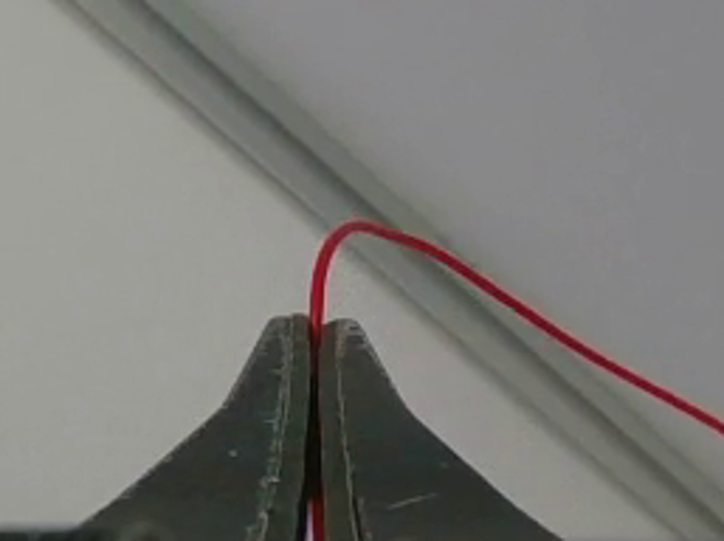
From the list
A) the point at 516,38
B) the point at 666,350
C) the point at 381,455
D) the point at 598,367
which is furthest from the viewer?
the point at 598,367

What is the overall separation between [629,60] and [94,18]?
0.237 metres

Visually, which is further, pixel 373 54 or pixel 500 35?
pixel 373 54

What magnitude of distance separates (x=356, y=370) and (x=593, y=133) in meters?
0.306

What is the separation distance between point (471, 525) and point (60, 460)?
43.4 centimetres

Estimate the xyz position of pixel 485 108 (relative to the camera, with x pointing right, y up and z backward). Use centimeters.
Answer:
(4.8, 6.4, -43.1)

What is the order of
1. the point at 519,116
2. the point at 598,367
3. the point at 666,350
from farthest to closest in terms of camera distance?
1. the point at 598,367
2. the point at 666,350
3. the point at 519,116

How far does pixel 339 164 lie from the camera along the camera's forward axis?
1.680ft

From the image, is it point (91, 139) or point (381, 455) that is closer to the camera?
point (381, 455)

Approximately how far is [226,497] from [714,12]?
289 millimetres

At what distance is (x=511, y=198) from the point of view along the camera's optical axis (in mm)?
468

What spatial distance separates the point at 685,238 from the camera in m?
0.425

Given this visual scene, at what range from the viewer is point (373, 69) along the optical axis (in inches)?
17.70

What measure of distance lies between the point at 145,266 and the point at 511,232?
0.166 metres

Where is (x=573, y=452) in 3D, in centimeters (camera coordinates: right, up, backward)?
(11.1, -9.6, -59.2)

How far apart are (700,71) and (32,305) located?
29.4cm

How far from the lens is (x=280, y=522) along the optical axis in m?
0.084

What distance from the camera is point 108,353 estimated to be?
495 mm

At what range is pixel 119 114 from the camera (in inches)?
19.56

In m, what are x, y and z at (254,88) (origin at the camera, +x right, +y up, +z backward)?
(-0.049, 0.083, -0.496)

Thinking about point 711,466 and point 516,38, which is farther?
point 711,466

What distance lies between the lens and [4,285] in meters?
0.476

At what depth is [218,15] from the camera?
474 mm
